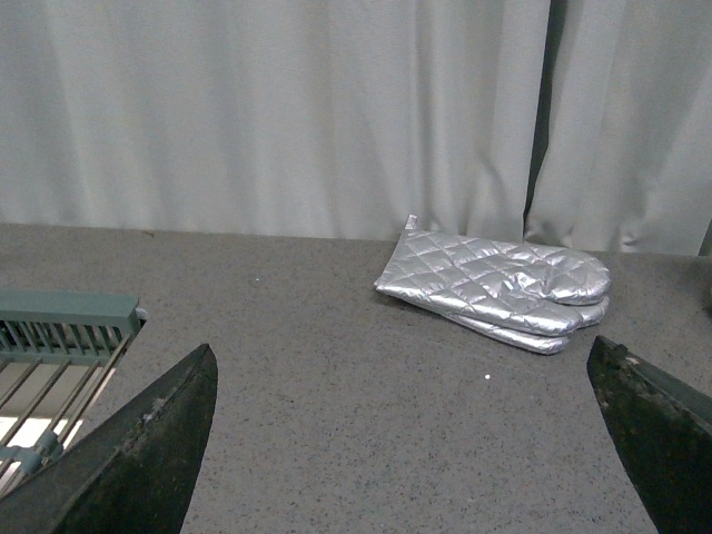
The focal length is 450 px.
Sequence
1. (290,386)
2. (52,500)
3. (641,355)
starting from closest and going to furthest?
(52,500), (290,386), (641,355)

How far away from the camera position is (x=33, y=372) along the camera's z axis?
49.6cm

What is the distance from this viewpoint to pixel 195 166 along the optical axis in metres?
0.612

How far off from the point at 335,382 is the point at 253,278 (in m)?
0.204

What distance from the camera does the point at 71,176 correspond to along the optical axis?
24.88 inches

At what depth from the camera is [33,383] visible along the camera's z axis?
481mm

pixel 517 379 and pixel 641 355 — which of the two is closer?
pixel 517 379

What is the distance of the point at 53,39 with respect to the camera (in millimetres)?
534

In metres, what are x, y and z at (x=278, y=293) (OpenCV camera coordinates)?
(-0.095, 0.024, 0.547)

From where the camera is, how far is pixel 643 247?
2.135 ft

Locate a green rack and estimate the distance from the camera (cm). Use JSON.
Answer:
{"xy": [57, 333], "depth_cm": 49.5}

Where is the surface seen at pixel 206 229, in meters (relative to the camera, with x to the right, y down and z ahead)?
(-0.224, -0.066, 0.665)

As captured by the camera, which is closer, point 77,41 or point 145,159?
point 77,41

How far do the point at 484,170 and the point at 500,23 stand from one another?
6.76 inches

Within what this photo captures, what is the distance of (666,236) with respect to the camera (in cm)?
63.8

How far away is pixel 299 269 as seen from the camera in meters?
0.591

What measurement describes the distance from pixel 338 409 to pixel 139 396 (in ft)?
1.118

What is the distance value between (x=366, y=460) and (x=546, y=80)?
18.81 inches
